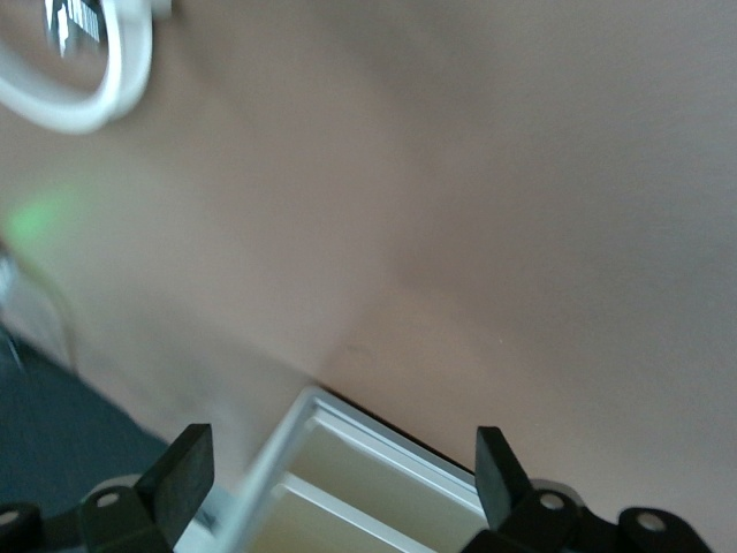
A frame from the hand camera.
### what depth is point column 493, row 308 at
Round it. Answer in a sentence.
The camera is 29 cm from point column 493, row 308.

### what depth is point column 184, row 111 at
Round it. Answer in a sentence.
The camera is 28 cm from point column 184, row 111.

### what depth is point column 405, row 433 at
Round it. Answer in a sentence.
The camera is 44 cm from point column 405, row 433.

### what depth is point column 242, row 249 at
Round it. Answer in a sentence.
The camera is 34 cm from point column 242, row 249.

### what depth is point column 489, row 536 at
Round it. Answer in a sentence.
The camera is 9 cm from point column 489, row 536.

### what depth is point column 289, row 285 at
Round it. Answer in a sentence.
The camera is 35 cm from point column 289, row 285.

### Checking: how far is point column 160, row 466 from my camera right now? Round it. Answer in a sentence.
The camera is 12 cm from point column 160, row 466.

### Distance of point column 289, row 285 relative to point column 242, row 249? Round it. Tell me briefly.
About 5 cm.

